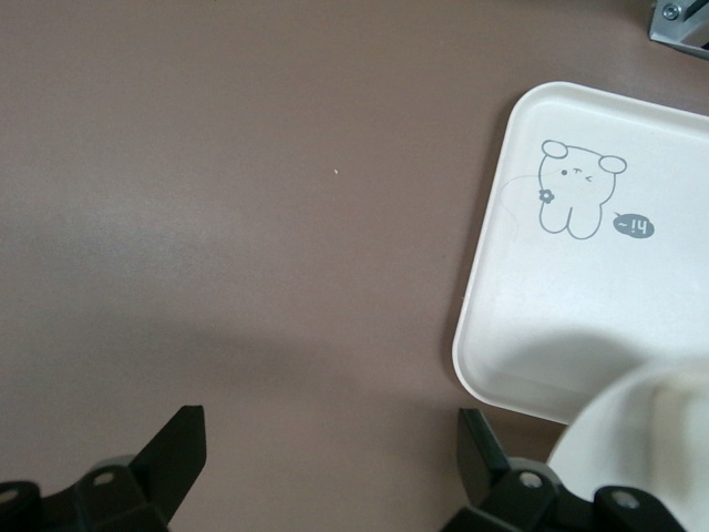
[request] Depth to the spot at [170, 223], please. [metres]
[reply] 0.29 m.
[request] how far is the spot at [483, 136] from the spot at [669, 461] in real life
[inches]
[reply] 9 in.
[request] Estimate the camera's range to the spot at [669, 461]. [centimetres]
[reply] 25 cm.
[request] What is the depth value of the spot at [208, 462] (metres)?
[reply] 0.29 m.
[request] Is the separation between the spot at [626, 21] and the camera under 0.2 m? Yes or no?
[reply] No.
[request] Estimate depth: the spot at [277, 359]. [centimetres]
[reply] 29 cm.
